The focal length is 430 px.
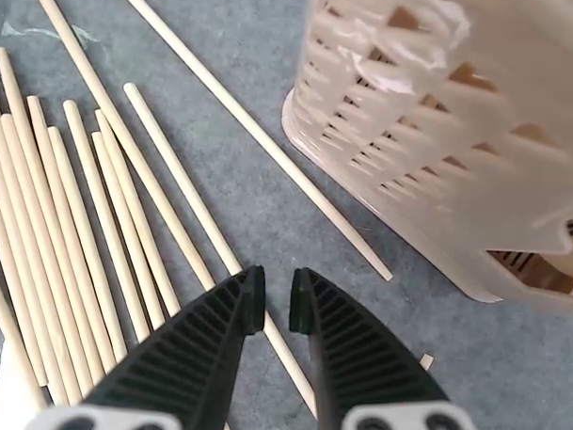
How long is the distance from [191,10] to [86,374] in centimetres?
17.8

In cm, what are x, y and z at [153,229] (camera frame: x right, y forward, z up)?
(-6.3, 20.3, -0.7)

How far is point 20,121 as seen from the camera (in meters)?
0.199

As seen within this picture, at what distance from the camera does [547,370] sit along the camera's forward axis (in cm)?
20.9

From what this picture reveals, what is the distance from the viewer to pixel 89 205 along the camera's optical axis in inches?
7.93

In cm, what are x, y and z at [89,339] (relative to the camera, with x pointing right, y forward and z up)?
(-8.8, 19.3, -5.6)

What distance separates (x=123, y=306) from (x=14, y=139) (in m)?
0.093

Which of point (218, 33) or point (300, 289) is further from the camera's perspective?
point (218, 33)

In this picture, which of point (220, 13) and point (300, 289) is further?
point (220, 13)

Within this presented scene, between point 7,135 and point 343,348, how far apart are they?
18.8 cm

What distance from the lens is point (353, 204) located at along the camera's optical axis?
0.208 metres

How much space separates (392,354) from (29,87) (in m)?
0.206

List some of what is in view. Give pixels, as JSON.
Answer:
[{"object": "basket", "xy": [440, 127]}]

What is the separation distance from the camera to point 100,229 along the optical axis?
0.659 ft

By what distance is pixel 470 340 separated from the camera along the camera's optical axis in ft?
0.682

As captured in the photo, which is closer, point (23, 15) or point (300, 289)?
point (300, 289)

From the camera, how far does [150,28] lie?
0.210 metres

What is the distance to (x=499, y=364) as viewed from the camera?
0.208m
